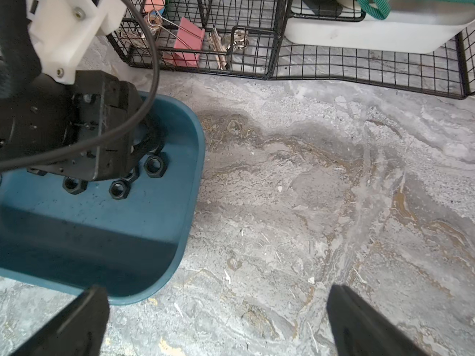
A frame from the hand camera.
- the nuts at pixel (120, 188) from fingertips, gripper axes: left: 113 mm, then down: 58 mm, then forward: 163 mm
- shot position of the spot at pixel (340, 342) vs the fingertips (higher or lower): lower
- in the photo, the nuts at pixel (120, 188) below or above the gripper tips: above
